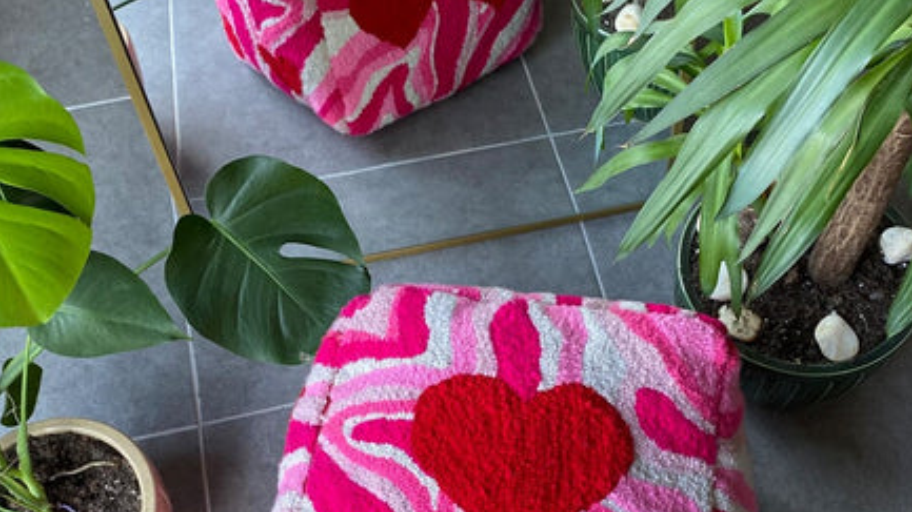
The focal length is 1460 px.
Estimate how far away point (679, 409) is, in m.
1.48
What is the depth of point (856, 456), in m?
1.82
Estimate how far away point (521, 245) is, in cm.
194.3
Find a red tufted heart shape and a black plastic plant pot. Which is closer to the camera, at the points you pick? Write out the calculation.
Red tufted heart shape: at (519, 454), depth ≈ 144.4 cm
Black plastic plant pot: at (778, 371), depth ≈ 167.2 cm
Depths: 144.4 < 167.2
Closer to the camera: red tufted heart shape
